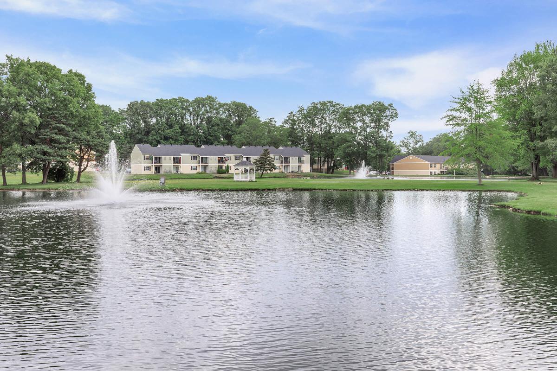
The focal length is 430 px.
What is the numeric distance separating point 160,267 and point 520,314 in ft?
31.1

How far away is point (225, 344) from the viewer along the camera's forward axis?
7438 millimetres

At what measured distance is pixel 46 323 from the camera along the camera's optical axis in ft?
27.5

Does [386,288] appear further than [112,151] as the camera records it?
No

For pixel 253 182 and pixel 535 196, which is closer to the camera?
pixel 535 196

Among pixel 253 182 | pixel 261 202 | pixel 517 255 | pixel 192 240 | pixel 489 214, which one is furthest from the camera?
pixel 253 182

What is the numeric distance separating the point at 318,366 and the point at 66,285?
7416mm

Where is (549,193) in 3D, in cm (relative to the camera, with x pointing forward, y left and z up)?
(4034, -2536, -72)

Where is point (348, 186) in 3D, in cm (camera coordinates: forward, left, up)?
(5794, -946, -9)

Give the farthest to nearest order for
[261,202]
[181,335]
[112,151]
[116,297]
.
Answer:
[112,151], [261,202], [116,297], [181,335]

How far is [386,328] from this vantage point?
8164 millimetres

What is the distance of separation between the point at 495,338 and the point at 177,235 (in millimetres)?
13900

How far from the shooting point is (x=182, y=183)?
2542 inches

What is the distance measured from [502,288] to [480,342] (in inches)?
159

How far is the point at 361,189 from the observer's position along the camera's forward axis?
53625mm

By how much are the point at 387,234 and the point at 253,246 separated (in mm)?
6561

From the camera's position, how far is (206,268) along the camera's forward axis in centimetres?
1289

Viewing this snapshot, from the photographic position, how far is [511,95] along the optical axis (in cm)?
7300

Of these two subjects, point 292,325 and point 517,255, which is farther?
point 517,255

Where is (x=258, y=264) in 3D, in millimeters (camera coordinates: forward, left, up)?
(13352, 626, -2438)

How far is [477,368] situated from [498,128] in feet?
194

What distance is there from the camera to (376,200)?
38188 millimetres

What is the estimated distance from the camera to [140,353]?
709 cm
